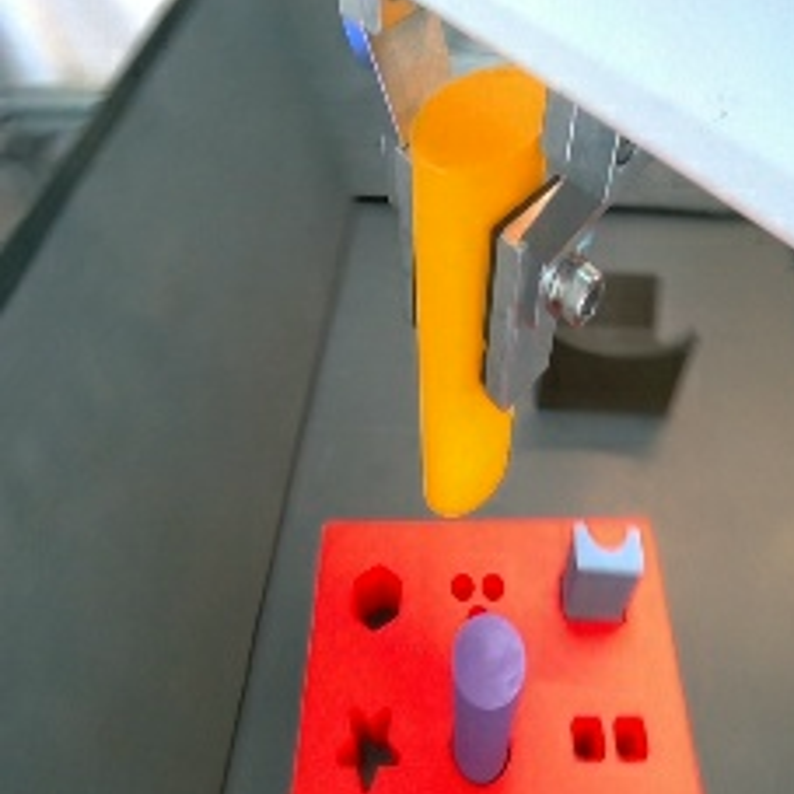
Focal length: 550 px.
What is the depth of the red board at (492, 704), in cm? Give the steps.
Actual size ≈ 22.7 cm
Endpoints: (306, 704), (683, 704)
Apparent size = 683 - 306 = 377 px
Distance from the camera = focal length × actual size / apparent size = 550 × 22.7 / 377 = 33.1 cm
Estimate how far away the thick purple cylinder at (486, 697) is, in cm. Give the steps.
Actual size ≈ 2.7 cm
Endpoints: (456, 697), (519, 697)
Apparent size = 519 - 456 = 63 px
Distance from the camera = focal length × actual size / apparent size = 550 × 2.7 / 63 = 23.6 cm
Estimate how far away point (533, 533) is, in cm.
38.2
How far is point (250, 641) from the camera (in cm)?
39.5
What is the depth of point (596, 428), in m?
0.49
